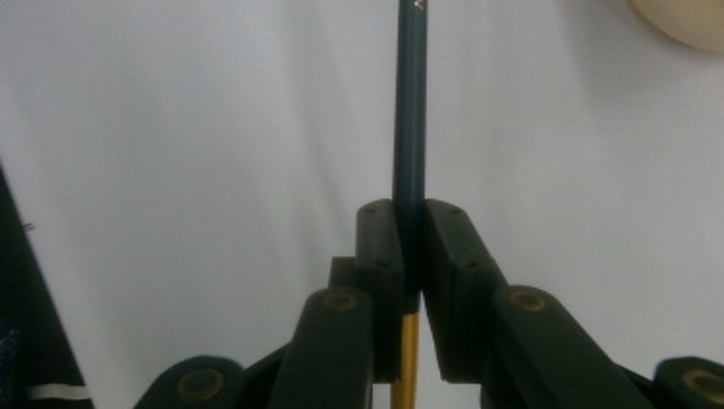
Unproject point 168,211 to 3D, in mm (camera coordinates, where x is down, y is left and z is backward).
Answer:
(3, 76, -166)

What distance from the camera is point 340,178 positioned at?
0.560 feet

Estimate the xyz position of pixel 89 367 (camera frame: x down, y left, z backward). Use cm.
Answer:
(6.6, 10.9, -16.9)

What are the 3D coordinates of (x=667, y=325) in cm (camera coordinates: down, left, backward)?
(5.5, -14.0, -18.9)

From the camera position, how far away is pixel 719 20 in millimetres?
152

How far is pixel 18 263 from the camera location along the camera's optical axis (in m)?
0.183

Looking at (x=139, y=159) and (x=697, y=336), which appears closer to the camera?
(x=139, y=159)

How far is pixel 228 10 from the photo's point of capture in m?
0.162

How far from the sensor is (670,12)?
0.157m

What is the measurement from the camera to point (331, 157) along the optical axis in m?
0.170

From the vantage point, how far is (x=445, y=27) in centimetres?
17.0

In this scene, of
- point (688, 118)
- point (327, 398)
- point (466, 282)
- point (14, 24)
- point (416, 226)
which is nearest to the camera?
point (327, 398)

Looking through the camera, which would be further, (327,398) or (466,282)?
(466,282)

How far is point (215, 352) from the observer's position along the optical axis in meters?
0.171

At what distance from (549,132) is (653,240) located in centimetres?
7.0

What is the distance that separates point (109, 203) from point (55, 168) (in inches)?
0.93

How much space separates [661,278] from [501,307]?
0.557 feet

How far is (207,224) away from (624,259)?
180mm

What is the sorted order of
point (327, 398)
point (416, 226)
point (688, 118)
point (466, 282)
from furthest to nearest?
point (688, 118) > point (416, 226) > point (466, 282) > point (327, 398)

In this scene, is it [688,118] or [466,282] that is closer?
[466,282]

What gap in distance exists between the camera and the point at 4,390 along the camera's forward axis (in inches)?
8.30

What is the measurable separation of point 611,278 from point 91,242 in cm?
21.9

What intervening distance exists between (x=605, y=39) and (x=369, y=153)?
113mm
